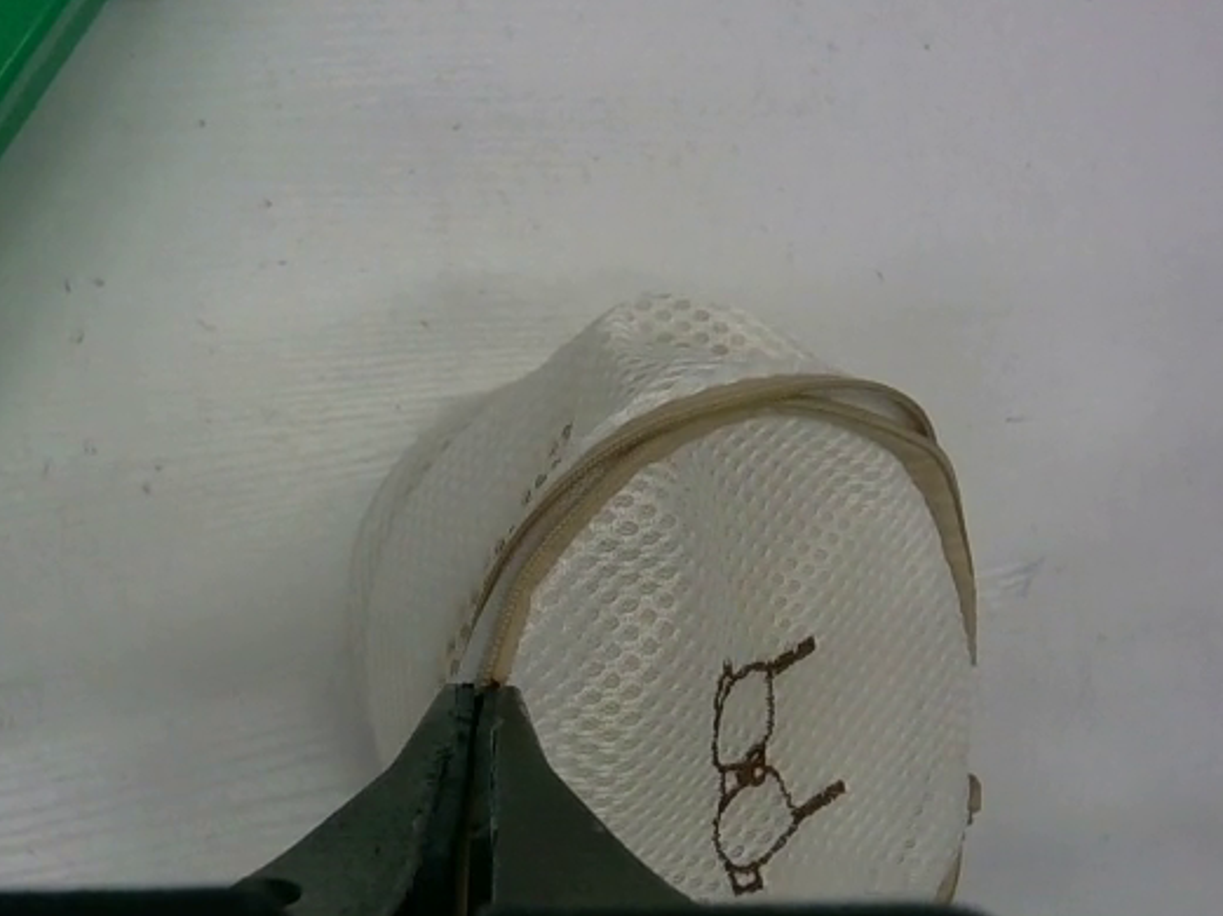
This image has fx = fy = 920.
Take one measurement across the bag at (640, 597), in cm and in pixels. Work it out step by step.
Real span ≈ 16.9 cm
Endpoints: (355, 597), (973, 597)
Span in pixels = 973 − 355 = 618 px
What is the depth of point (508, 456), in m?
0.211
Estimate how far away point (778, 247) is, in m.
0.323
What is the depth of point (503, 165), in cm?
29.1
